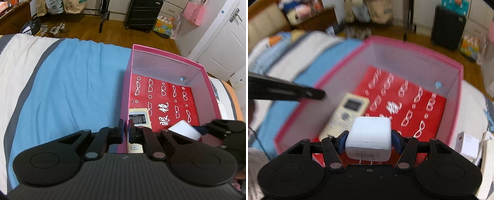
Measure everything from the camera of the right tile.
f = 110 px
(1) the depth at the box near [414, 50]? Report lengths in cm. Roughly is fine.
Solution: around 20 centimetres
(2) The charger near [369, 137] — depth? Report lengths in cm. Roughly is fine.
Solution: around 11 centimetres
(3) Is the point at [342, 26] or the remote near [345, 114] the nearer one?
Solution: the remote near [345, 114]
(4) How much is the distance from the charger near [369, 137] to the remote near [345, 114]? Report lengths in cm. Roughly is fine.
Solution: around 13 centimetres
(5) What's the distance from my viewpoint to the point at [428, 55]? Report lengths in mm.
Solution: around 189 millimetres
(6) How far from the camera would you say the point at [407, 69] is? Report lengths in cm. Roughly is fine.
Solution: around 25 centimetres
